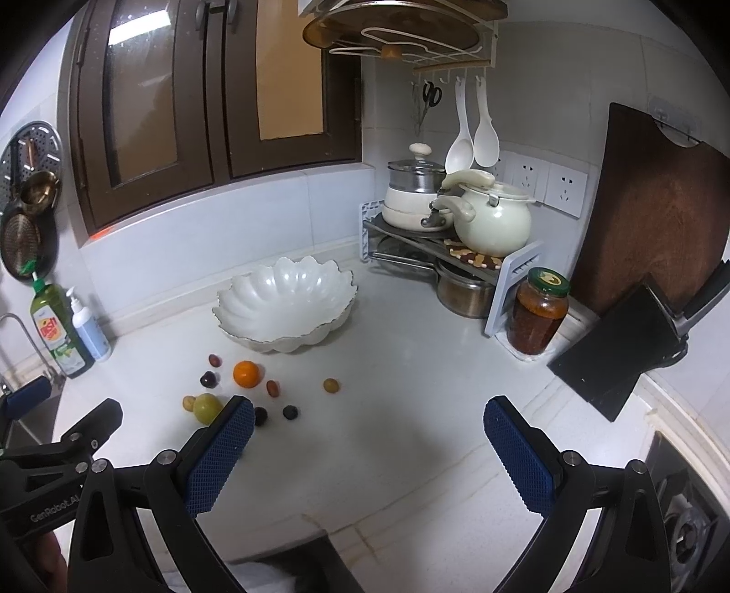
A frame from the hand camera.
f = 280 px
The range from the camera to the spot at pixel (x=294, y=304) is 0.59m.
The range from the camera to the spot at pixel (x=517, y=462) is 0.08m.
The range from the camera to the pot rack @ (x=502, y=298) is 0.44m.
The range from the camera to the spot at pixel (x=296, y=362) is 0.46m.
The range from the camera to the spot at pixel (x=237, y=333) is 0.48m.
